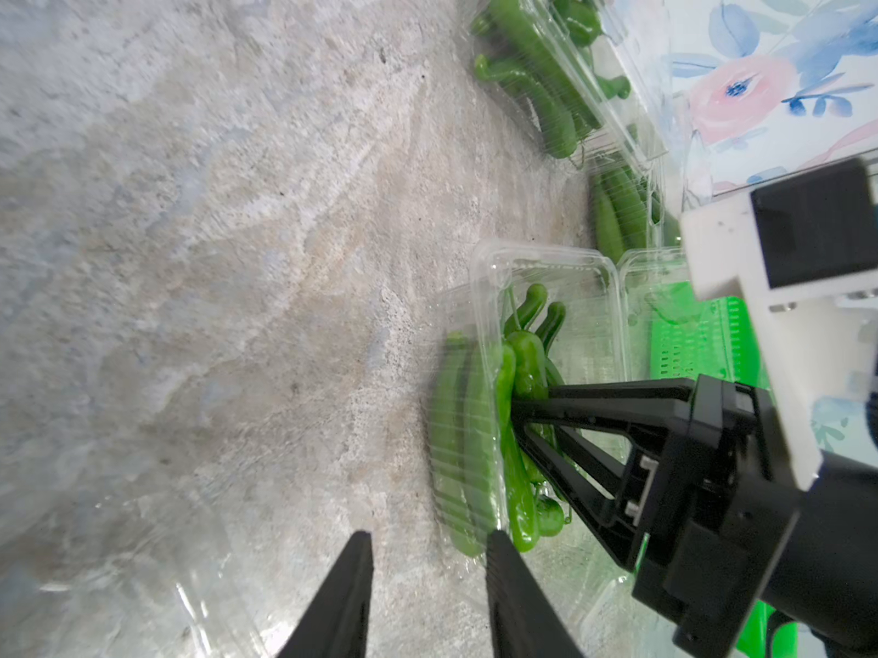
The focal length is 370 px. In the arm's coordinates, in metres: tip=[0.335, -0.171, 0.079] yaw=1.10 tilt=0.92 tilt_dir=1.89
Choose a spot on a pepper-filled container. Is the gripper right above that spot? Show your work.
Pepper-filled container: pixel (469, 481)
Where the gripper would land: (316, 492)
Gap right in the picture: about 0.061 m
Gap up in the picture: about -0.001 m
Picture right, in the arm's axes = (cos(yaw), sin(yaw)) = (cos(1.10), sin(1.10)) = (0.454, 0.891)
Picture up, in the arm's axes = (-sin(yaw), cos(yaw)) = (-0.891, 0.454)
Move = gap right * picture right + gap up * picture up = 0.061 * (0.454, 0.891) + (-0.001) * (-0.891, 0.454) = (0.029, 0.054) m
Goal = tip + move = (0.335, -0.171) + (0.029, 0.054) = (0.364, -0.117) m
Length of the move = sqrt(0.029^2 + 0.054^2) = 0.061 m
Lined up (within 0.02 m)? 0.061 >= 0.02, so no
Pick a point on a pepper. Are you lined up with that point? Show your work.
Pepper: pixel (502, 72)
Where the gripper would land: (316, 492)
Gap right in the picture: about 0.100 m
Gap up in the picture: about 0.215 m
Picture right, in the arm's axes = (cos(yaw), sin(yaw)) = (cos(1.10), sin(1.10)) = (0.454, 0.891)
Picture up, in the arm's axes = (-sin(yaw), cos(yaw)) = (-0.891, 0.454)
Move = gap right * picture right + gap up * picture up = 0.100 * (0.454, 0.891) + 0.215 * (-0.891, 0.454) = (-0.146, 0.187) m
Goal = tip + move = (0.335, -0.171) + (-0.146, 0.187) = (0.189, 0.016) m
Length of the move = sqrt((-0.146)^2 + 0.187^2) = 0.237 m
Lined up (within 0.02 m)? 0.237 >= 0.02, so no
